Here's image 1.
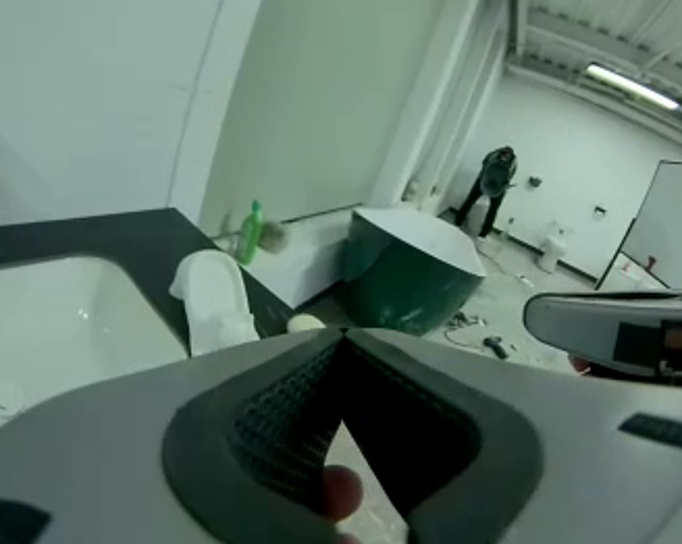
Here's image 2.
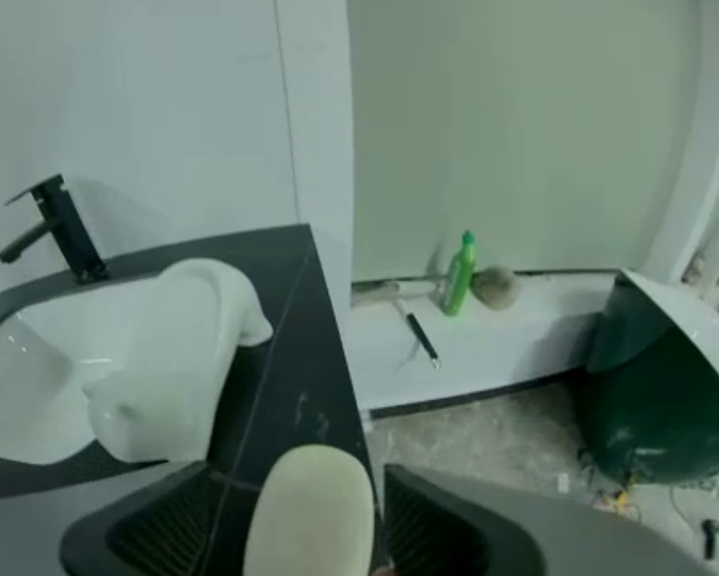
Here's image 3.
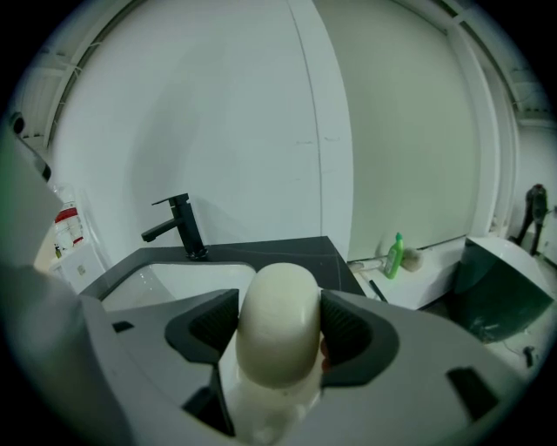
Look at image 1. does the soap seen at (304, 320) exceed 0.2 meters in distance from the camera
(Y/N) Y
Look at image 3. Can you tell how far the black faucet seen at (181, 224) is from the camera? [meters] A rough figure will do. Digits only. 0.3
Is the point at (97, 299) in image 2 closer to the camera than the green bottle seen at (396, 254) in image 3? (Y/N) Y
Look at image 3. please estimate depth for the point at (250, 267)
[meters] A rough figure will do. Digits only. 0.3
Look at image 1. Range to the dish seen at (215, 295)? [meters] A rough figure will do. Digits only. 0.4
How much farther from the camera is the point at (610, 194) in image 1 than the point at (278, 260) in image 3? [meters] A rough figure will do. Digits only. 3.6
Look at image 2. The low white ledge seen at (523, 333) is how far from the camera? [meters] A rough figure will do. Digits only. 0.8
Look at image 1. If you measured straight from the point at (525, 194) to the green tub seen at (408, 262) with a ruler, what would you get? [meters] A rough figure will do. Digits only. 4.2
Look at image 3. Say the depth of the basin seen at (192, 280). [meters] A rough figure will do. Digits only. 0.3
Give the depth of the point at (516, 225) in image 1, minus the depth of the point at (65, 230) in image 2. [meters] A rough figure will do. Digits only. 4.4
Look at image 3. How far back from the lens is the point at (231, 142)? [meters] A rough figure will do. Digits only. 0.3
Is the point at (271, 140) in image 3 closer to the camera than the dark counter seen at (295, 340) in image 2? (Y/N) N
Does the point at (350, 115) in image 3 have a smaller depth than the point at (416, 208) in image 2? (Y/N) Y
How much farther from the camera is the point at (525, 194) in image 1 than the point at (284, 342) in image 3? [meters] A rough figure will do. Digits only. 4.4
